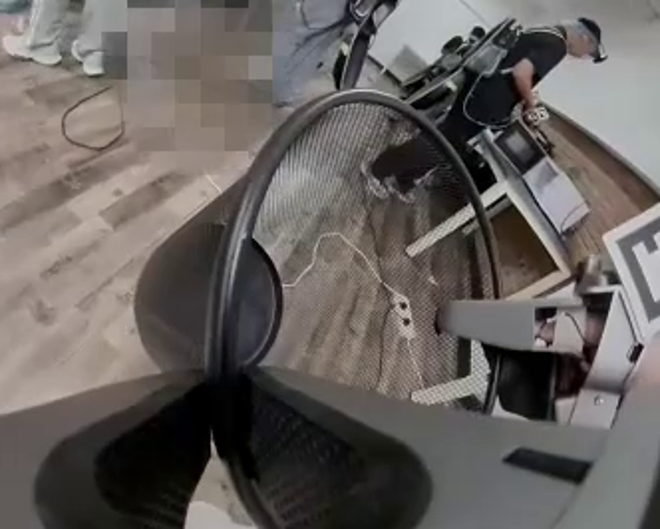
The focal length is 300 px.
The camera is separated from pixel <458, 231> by 303.7 cm.
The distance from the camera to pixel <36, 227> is 59.9 cm.
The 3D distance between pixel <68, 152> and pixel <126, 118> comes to 35.5 cm.
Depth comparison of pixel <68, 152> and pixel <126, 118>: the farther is pixel <126, 118>.
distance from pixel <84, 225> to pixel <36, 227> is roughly 15.3 cm
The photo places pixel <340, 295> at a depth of 140.9 cm.
